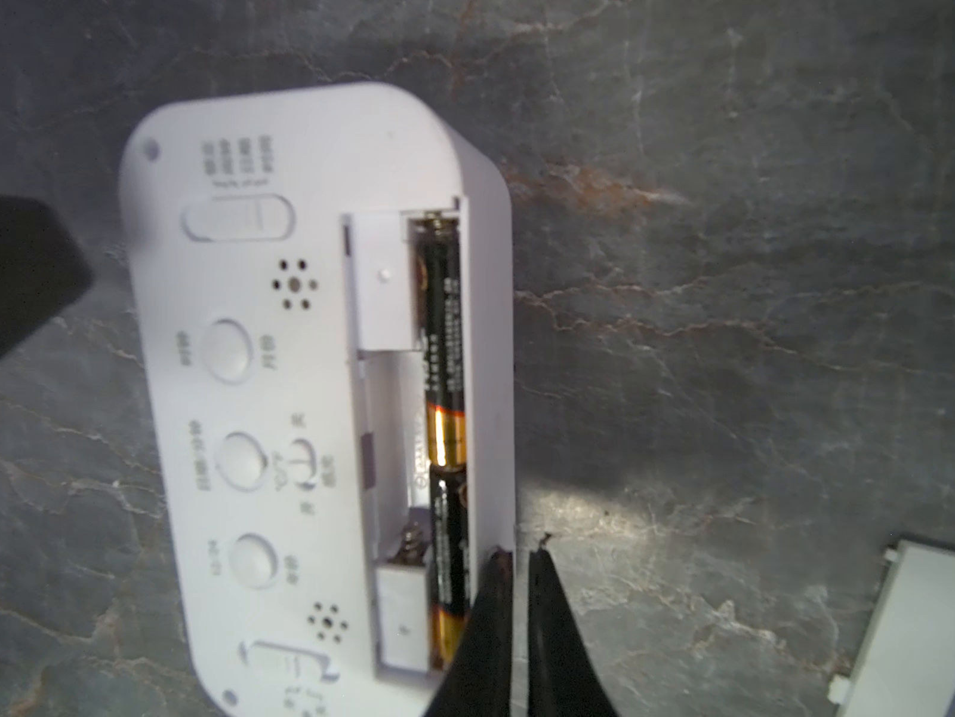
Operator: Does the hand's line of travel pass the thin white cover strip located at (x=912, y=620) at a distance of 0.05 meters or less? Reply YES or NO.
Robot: NO.
